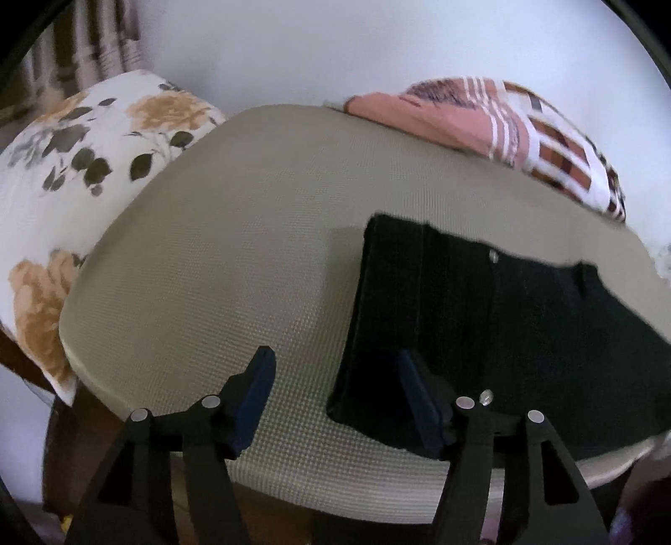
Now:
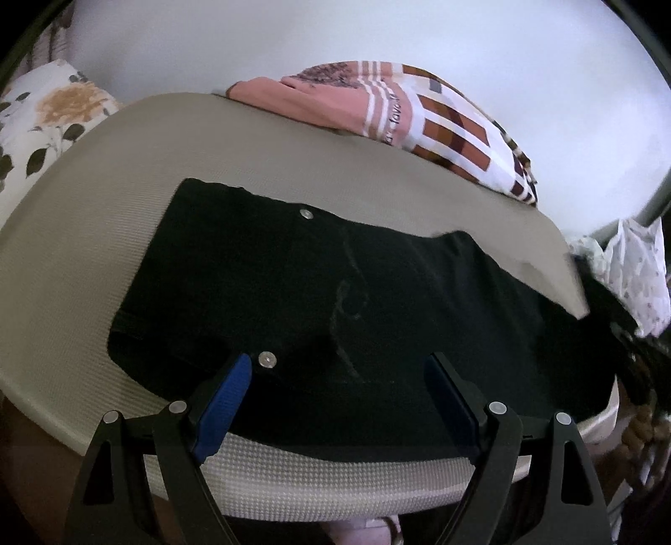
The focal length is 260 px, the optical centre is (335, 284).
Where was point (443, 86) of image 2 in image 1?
[541, 104]
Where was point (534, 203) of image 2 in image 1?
[623, 220]
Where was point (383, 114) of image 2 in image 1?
[506, 137]
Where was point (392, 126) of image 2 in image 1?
[514, 149]
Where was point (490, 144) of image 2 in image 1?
[590, 164]
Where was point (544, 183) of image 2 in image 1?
[629, 197]
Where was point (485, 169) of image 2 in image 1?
[587, 189]
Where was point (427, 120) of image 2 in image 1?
[541, 144]
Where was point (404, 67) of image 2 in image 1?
[505, 84]
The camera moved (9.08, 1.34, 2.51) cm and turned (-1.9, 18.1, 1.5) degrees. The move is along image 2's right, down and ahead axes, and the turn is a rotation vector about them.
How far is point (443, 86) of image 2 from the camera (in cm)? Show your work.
In image 1: (541, 104)
Lens distortion: too large to triangulate
Depth by eye ≈ 42.7 cm
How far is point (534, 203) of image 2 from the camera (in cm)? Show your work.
In image 1: (623, 220)
Lens distortion: too large to triangulate
Depth by eye ≈ 55.3 cm
